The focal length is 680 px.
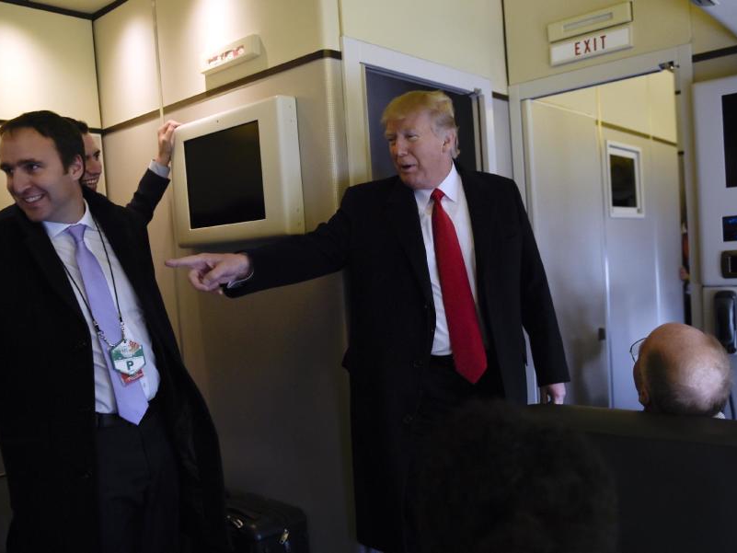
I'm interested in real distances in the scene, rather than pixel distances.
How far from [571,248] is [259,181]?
1990 millimetres

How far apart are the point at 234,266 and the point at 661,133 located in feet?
13.8

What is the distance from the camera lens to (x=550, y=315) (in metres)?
2.41

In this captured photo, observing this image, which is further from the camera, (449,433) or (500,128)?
(500,128)

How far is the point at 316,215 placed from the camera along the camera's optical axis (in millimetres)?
2536

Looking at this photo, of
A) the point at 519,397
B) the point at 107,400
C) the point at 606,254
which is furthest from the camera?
the point at 606,254

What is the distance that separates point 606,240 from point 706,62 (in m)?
1.49

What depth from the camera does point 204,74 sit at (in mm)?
2881

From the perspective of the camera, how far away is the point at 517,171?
3.46 meters

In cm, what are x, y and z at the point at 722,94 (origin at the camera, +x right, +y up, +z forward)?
(139, 72, 270)

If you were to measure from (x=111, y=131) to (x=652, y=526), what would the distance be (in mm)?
3132

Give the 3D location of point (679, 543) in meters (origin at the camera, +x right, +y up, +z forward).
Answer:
(0.50, -0.43, 1.11)

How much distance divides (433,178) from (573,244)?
1.83 m

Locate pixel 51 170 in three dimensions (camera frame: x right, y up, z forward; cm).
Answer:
(-90, 30, 192)

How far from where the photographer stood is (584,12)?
313 cm

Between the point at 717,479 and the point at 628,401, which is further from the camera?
the point at 628,401

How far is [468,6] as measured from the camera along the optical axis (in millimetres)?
3187

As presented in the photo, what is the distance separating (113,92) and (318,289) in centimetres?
168

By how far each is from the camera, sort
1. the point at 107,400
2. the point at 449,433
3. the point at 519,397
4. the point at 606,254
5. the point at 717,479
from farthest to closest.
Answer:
the point at 606,254, the point at 519,397, the point at 107,400, the point at 717,479, the point at 449,433

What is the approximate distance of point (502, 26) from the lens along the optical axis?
3.41 metres

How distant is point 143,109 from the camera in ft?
10.6

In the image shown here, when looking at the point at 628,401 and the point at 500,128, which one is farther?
the point at 628,401

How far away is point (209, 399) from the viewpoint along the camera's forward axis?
3.11 metres
